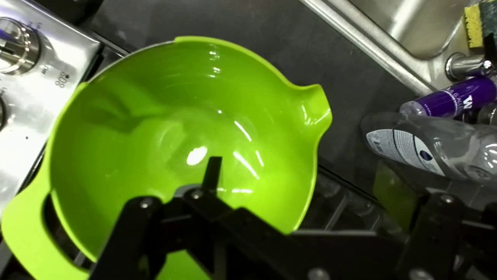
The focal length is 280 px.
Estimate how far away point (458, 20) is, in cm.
47.3
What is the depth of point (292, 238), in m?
0.085
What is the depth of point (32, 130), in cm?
27.9
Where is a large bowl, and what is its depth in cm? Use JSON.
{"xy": [176, 124], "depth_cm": 26.8}
